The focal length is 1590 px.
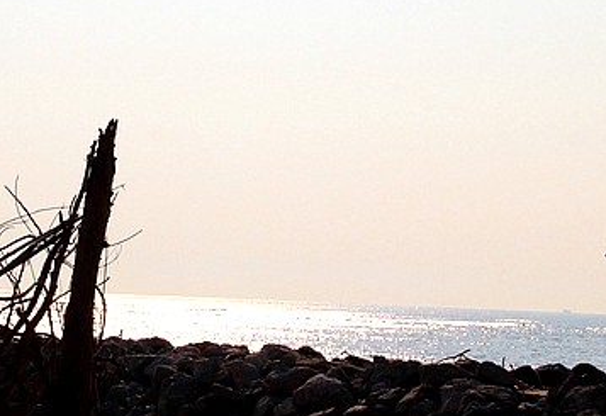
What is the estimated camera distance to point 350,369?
18859 millimetres

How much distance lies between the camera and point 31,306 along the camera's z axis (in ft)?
39.3

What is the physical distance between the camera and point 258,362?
18.5 metres

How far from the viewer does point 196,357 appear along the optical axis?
19916 mm

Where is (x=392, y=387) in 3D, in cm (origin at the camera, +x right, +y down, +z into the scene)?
(95, 192, 1707)

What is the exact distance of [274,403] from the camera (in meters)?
16.8

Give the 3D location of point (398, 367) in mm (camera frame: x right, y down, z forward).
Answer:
(1035, 1746, 17521)

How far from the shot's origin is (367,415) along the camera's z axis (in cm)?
1580

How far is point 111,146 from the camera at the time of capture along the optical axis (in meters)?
12.3

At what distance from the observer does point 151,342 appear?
22.2m

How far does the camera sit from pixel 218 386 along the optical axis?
57.2 ft

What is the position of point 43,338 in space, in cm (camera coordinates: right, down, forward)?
(-206, 104, 1255)

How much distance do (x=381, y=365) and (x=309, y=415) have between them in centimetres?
198

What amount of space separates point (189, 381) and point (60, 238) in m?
6.17
